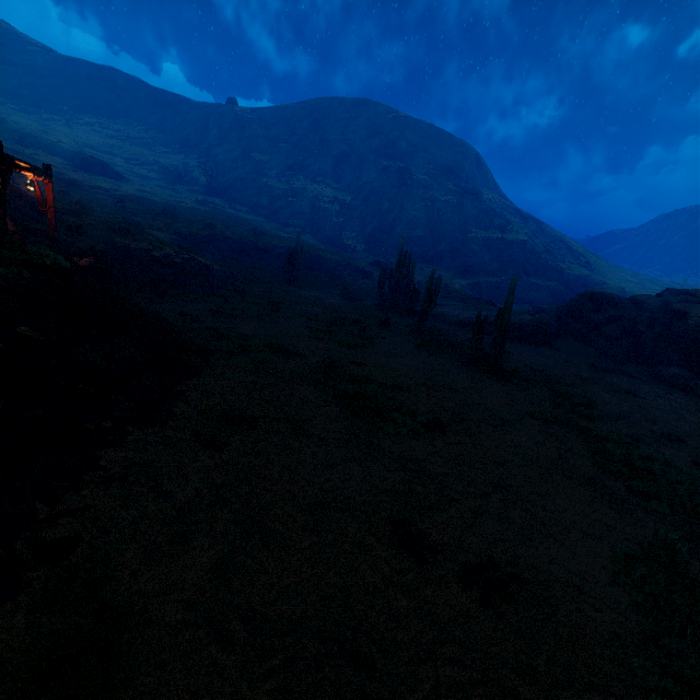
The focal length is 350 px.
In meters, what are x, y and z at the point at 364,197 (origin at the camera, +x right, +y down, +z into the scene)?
(2.83, -29.26, 67.12)

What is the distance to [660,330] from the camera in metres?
19.2

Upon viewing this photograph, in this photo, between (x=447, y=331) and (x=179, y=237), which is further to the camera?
(x=179, y=237)

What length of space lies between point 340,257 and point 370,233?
19.2 meters

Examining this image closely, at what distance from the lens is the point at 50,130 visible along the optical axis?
61.9m

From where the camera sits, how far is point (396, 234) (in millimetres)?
58031

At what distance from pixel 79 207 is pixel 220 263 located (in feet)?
33.8

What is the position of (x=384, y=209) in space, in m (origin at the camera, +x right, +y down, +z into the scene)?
(6.18, -25.22, 62.81)

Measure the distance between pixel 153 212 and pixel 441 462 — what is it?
124 feet

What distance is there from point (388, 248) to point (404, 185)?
1845 cm

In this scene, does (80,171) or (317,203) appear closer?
(80,171)

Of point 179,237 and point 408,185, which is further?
point 408,185

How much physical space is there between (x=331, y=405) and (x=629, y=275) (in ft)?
312

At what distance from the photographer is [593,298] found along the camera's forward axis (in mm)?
24625

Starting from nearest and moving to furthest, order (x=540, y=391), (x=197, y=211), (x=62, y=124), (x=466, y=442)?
(x=466, y=442), (x=540, y=391), (x=197, y=211), (x=62, y=124)

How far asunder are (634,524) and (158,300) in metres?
19.2

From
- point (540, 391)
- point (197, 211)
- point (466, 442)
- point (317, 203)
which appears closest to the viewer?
point (466, 442)

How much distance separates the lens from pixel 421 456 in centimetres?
718

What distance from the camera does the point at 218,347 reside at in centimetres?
1123

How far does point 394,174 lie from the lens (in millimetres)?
70062

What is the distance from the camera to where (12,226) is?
14141mm

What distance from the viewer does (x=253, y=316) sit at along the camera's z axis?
1723 cm

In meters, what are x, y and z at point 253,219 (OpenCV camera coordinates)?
(-15.85, -21.40, 57.31)
